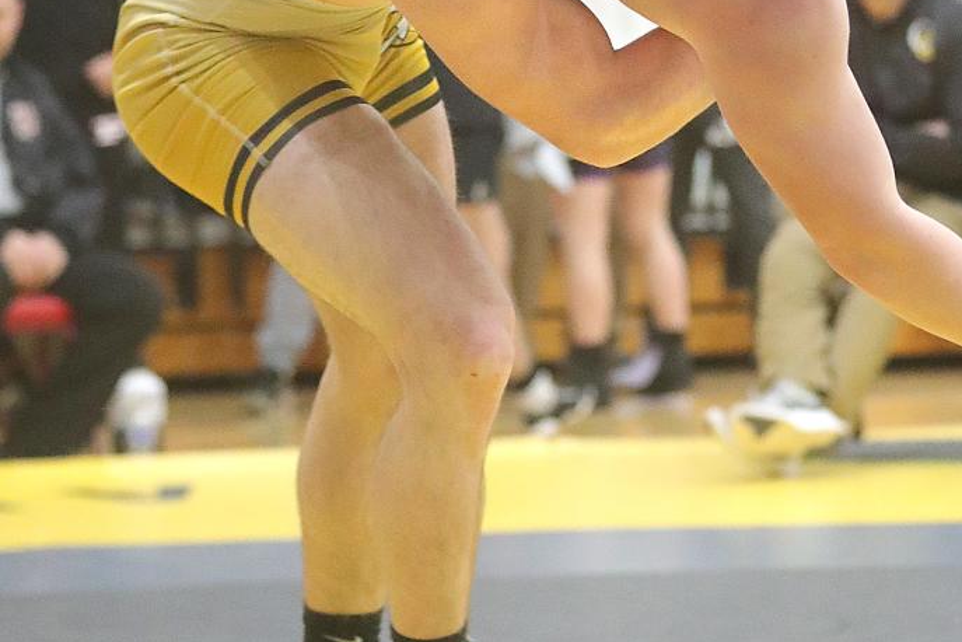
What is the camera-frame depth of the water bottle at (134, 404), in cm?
705.1
